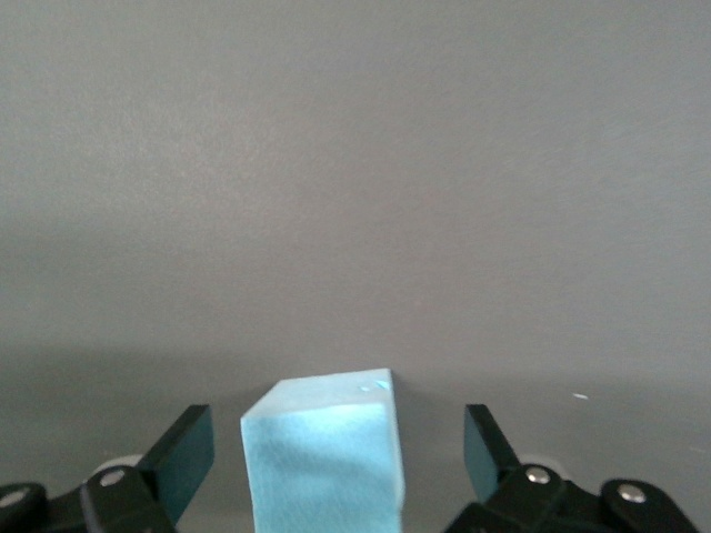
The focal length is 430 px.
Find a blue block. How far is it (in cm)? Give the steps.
Pixel: (319, 435)
Edge pixels: (247, 467), (399, 449)
Size in the image = sqrt((399 - 247)**2 + (467 - 449)**2) = 153 px
True size ~ 6.0 cm
Distance = focal length * true size / size in the image = 430 * 6.0 / 153 = 16.9 cm
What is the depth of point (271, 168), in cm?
22.7
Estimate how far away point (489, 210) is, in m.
0.223
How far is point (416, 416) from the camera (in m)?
0.224
